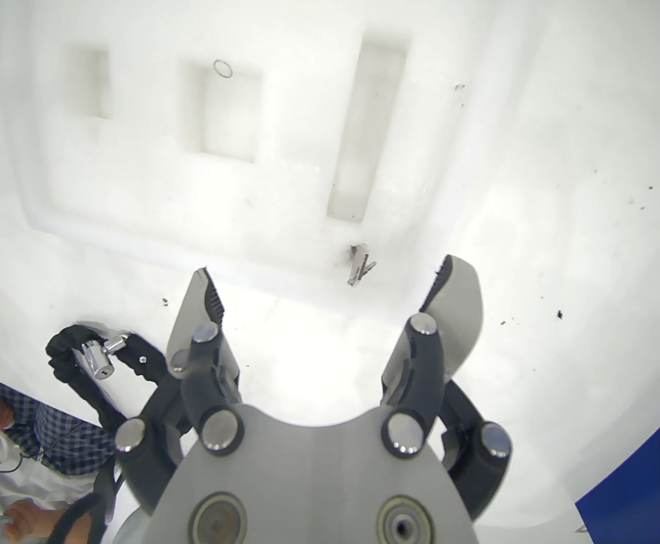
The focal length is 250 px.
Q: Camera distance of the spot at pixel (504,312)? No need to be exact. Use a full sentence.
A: The spot at pixel (504,312) sits 194 mm from the camera.
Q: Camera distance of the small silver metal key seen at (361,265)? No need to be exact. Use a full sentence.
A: The small silver metal key seen at (361,265) sits 156 mm from the camera.
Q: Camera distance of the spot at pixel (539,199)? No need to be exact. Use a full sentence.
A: The spot at pixel (539,199) sits 158 mm from the camera.
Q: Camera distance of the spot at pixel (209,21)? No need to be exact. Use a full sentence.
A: The spot at pixel (209,21) sits 125 mm from the camera.
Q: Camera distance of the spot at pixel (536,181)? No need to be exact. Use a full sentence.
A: The spot at pixel (536,181) sits 154 mm from the camera.
